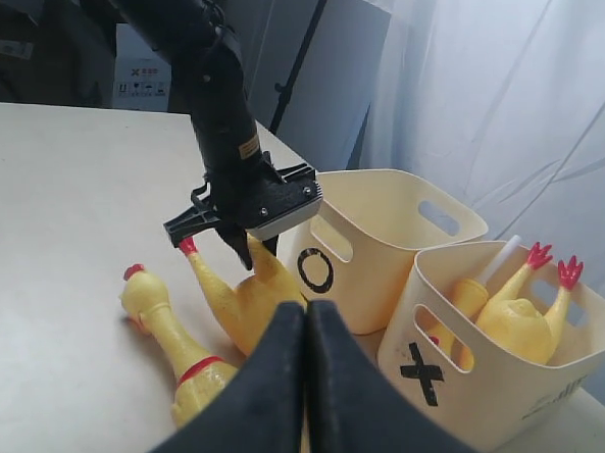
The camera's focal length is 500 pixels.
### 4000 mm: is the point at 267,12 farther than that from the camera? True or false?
False

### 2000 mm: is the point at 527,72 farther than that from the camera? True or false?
False

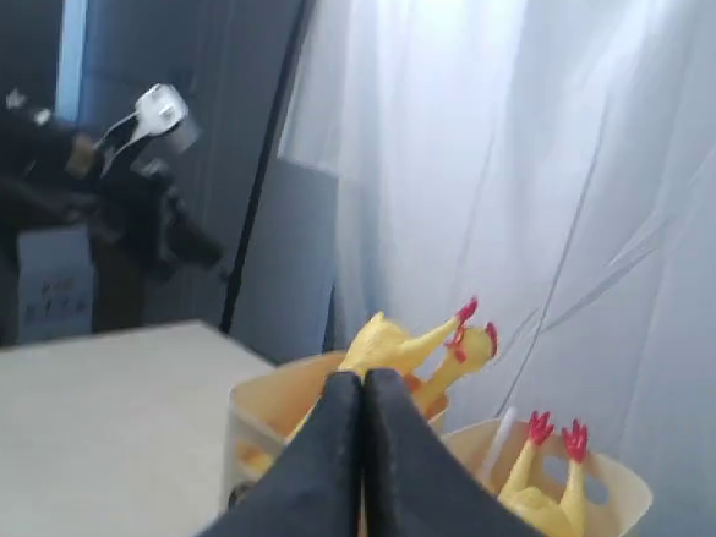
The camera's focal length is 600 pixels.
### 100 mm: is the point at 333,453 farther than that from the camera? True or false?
False

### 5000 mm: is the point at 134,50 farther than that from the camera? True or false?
False

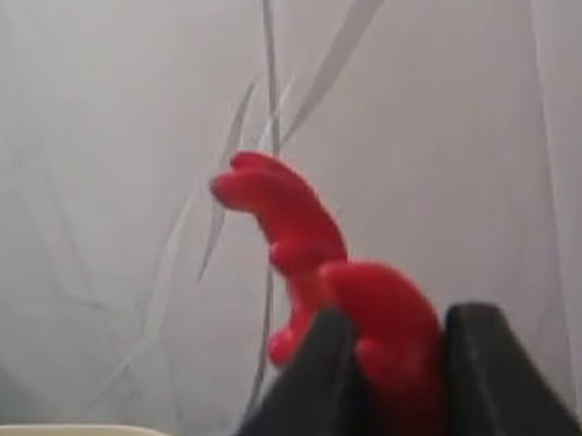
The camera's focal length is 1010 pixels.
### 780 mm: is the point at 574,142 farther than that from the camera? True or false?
False

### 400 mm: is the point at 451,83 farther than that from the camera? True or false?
True

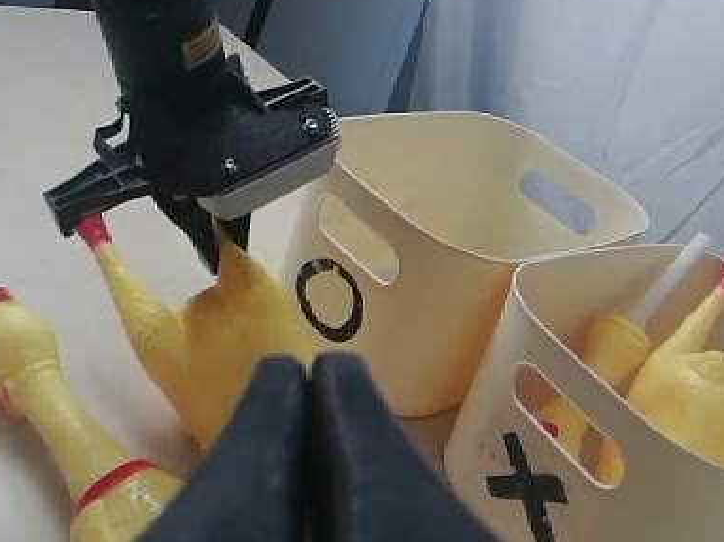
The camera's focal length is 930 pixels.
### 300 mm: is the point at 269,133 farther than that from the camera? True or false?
True

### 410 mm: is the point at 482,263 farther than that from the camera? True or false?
True

